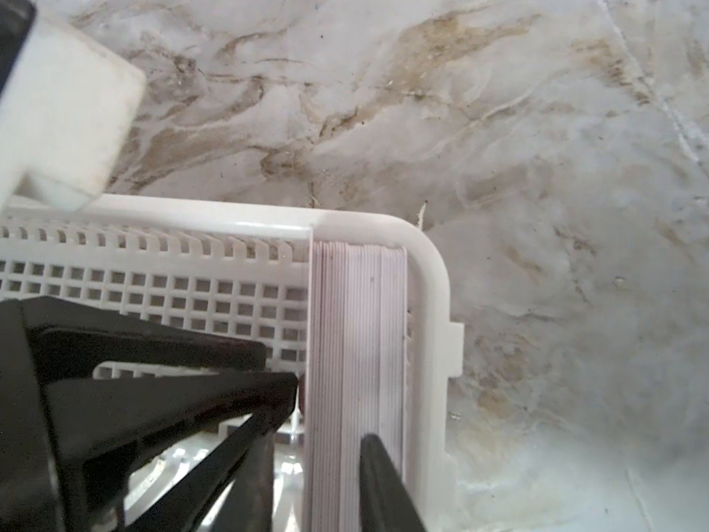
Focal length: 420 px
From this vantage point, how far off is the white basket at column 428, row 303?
114 millimeters.
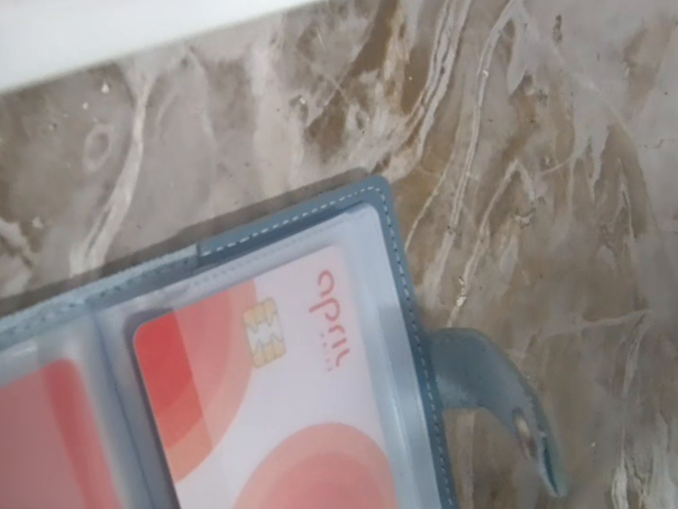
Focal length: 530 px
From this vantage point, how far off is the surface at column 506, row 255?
187 millimeters.
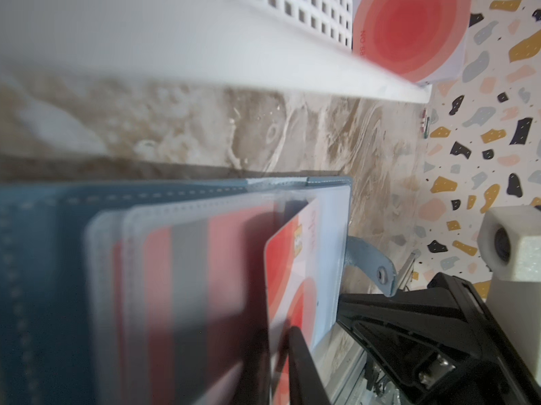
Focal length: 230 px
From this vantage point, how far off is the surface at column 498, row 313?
140 millimeters.
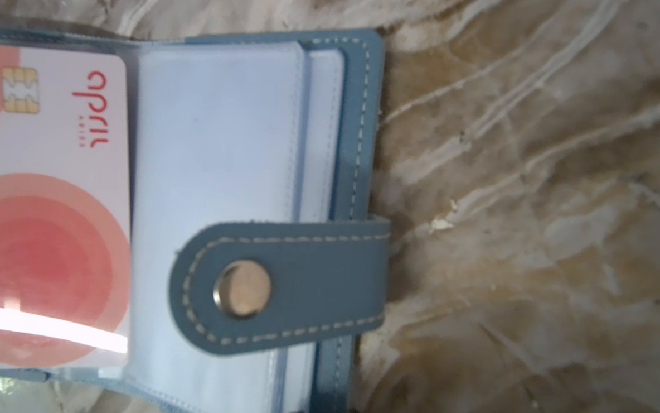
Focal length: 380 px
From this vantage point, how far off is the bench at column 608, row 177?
78 millimeters.
